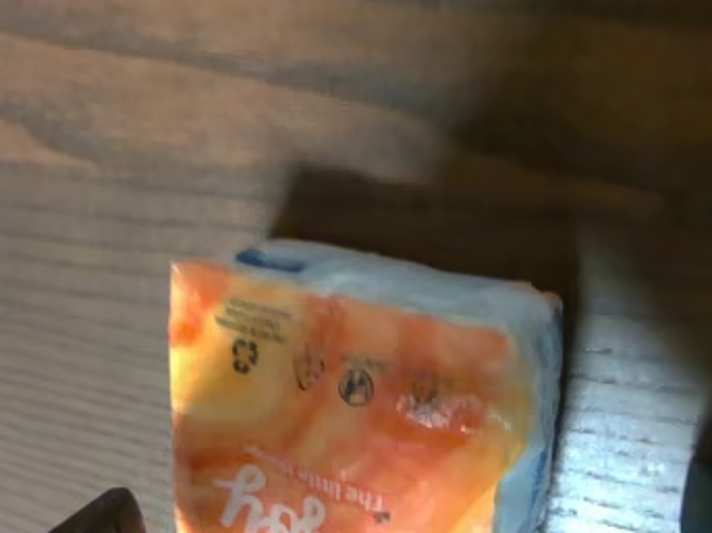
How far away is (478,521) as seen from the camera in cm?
8.0

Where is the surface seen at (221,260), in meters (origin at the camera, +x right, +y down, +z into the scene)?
(-0.024, -0.001, 0.123)

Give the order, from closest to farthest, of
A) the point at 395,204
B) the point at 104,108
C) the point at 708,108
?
the point at 708,108 < the point at 395,204 < the point at 104,108

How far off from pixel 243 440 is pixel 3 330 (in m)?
0.092

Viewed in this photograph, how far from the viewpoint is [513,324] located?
0.262 feet

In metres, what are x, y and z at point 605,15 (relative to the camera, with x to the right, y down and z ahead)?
(0.032, -0.033, 0.086)

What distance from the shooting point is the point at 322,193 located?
0.111 m

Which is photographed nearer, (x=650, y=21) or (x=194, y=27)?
(x=650, y=21)

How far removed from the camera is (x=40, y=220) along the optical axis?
14.2 centimetres

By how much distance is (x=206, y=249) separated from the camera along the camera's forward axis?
124 millimetres

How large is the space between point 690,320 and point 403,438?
0.043 meters

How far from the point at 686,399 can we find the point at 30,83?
129 millimetres

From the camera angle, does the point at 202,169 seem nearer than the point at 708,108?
No

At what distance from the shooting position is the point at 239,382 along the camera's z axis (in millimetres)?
89

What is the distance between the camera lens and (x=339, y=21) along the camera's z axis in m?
0.103

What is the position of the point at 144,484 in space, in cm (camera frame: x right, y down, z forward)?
(-4.6, 4.7, 14.7)

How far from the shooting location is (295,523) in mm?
89

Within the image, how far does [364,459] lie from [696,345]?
48 mm

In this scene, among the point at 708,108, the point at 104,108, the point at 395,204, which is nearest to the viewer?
the point at 708,108

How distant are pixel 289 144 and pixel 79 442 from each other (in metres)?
0.089

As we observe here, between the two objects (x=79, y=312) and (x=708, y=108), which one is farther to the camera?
(x=79, y=312)

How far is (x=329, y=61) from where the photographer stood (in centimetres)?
10.5

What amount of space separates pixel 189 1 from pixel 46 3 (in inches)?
1.29
